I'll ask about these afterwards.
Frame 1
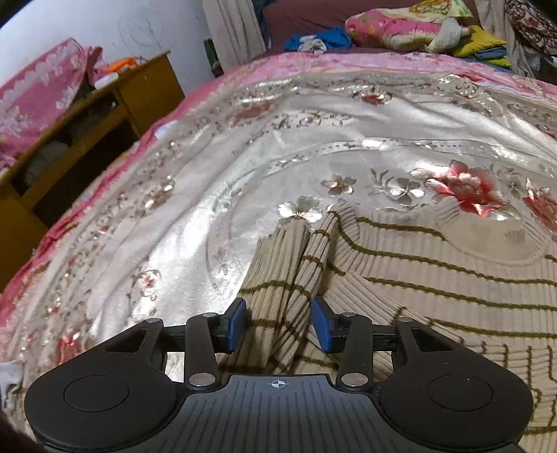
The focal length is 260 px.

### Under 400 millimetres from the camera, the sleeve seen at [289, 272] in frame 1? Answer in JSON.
{"answer": true}

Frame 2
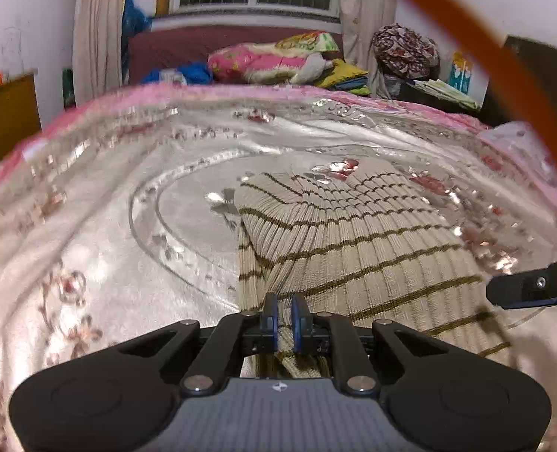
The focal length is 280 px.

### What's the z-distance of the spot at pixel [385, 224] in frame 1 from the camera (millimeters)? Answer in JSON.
{"answer_mm": 235}

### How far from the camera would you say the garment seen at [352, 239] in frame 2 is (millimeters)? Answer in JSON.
{"answer_mm": 177}

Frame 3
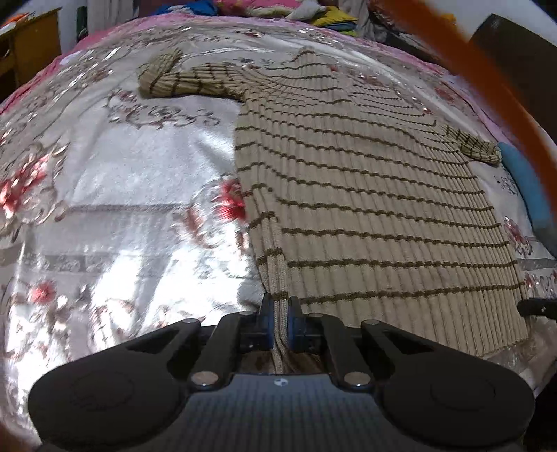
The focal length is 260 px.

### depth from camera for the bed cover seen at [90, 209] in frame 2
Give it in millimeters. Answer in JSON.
{"answer_mm": 265}

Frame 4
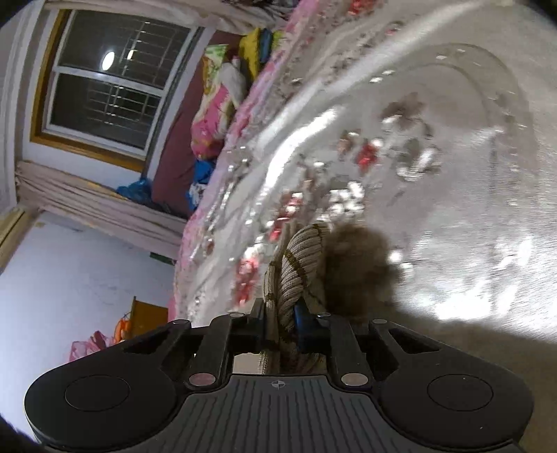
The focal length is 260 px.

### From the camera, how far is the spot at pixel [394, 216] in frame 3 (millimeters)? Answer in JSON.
{"answer_mm": 215}

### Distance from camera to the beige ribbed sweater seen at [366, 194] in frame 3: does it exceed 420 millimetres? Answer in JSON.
{"answer": false}

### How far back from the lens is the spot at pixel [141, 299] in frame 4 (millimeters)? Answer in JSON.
{"answer_mm": 2028}

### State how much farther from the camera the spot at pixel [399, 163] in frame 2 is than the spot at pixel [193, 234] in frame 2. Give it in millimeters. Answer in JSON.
{"answer_mm": 208}

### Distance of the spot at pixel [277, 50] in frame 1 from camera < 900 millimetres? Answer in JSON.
{"answer": false}

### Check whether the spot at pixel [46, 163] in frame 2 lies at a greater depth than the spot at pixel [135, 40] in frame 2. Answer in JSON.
{"answer": false}

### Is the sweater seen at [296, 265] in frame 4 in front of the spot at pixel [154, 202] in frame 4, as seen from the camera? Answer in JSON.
{"answer": true}

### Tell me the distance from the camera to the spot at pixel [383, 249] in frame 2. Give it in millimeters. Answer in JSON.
{"answer_mm": 168}

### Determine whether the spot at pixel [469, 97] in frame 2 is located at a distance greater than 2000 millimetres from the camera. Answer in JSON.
{"answer": false}

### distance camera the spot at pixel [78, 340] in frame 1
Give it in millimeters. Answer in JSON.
{"answer_mm": 255}

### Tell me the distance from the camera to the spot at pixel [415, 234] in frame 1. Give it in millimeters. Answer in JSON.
{"answer_mm": 220}

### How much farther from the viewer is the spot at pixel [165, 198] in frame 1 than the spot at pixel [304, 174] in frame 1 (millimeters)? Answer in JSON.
{"answer_mm": 66}

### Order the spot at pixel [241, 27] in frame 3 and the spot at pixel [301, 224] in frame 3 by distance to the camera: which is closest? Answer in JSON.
{"answer": "spot at pixel [301, 224] in frame 3"}

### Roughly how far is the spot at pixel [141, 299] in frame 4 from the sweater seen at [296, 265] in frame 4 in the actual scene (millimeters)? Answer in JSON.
{"answer_mm": 2315}

